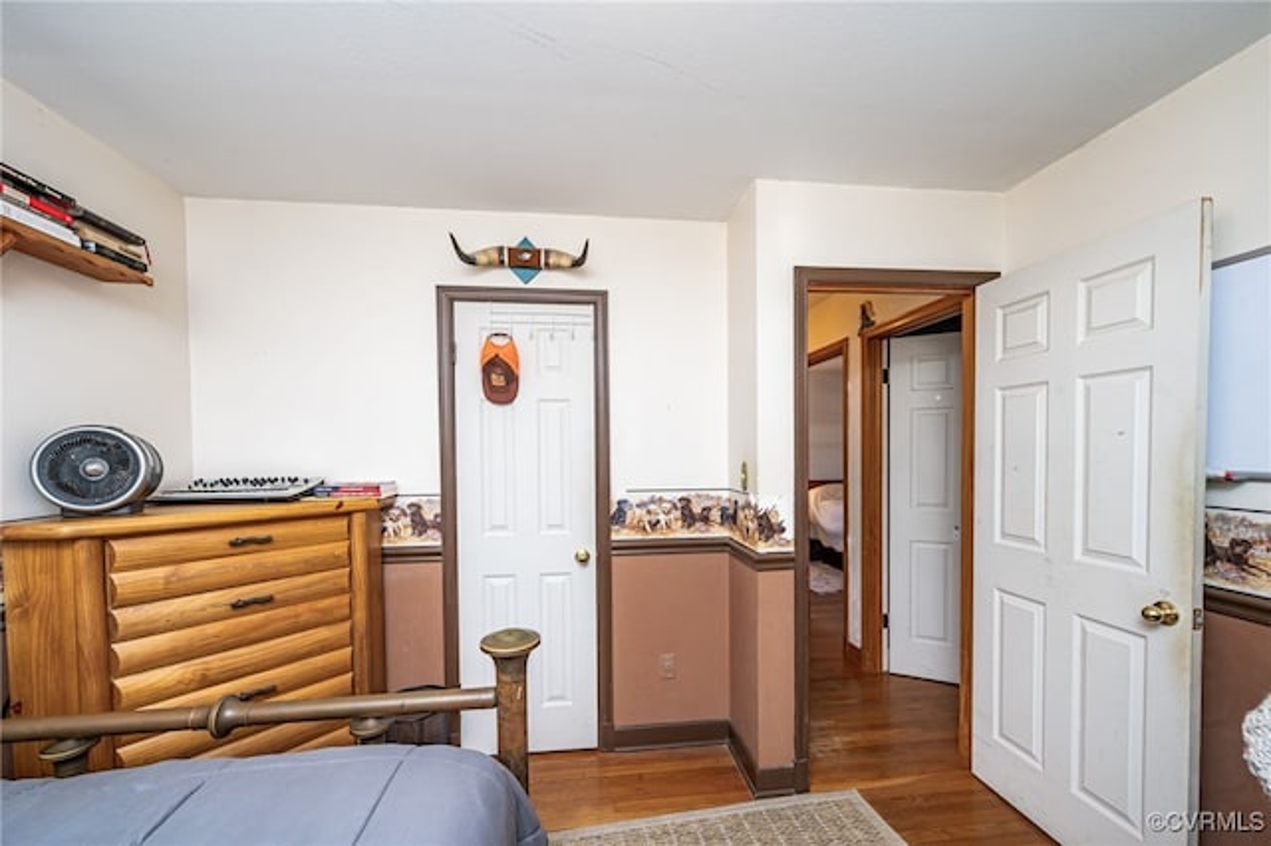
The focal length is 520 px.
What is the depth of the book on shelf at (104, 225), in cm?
156.1
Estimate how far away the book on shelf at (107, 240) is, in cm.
158.6
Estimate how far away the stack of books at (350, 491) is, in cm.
205.7
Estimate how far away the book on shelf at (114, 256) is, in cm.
159.7
